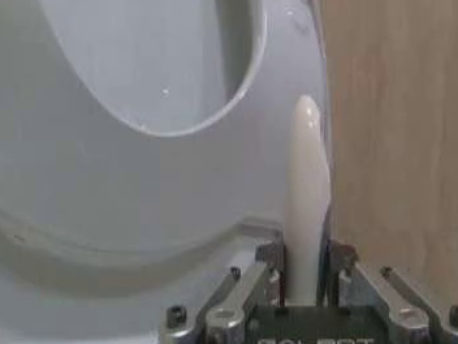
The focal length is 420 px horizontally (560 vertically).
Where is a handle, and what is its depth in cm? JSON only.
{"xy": [307, 185], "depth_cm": 18.3}
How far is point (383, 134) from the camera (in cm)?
74.0
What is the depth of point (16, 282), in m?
0.26
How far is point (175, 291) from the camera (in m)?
0.33
